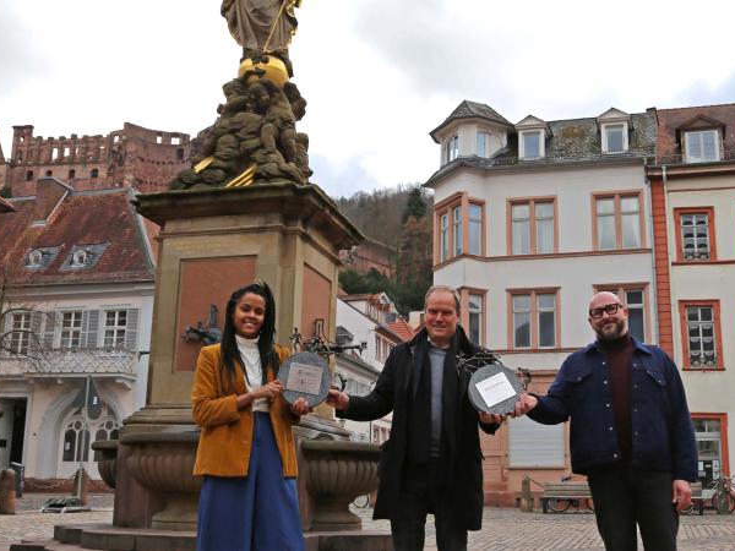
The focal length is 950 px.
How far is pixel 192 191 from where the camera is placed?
8.05m

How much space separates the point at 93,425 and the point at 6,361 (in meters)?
4.19

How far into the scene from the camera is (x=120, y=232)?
37.9 metres

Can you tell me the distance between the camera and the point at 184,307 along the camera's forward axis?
798cm

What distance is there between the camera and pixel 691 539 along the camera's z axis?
14265 mm

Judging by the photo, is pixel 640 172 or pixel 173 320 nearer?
pixel 173 320

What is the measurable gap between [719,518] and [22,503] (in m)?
15.9

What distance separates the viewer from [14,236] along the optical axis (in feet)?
133

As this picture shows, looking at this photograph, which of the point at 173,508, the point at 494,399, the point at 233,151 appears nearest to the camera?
the point at 494,399

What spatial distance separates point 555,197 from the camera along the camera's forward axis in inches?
1215

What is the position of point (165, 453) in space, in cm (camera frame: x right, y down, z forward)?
(-143, 126, 674)

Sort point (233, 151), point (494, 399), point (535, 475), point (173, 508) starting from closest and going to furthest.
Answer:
point (494, 399) → point (173, 508) → point (233, 151) → point (535, 475)

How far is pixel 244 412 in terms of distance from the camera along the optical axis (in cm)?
423

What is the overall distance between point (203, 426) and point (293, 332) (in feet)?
11.5

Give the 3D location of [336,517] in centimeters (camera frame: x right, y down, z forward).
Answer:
(-24, 187, 735)

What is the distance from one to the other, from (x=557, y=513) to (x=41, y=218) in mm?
26892

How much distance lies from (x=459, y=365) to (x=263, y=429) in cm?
93

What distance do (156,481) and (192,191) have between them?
8.30 ft

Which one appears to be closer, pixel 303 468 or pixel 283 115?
pixel 303 468

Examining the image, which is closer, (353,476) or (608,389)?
(608,389)

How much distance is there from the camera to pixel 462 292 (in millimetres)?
30024

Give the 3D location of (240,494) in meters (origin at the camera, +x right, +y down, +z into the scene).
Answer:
(-0.55, 0.95, 4.15)

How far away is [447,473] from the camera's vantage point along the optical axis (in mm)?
4038
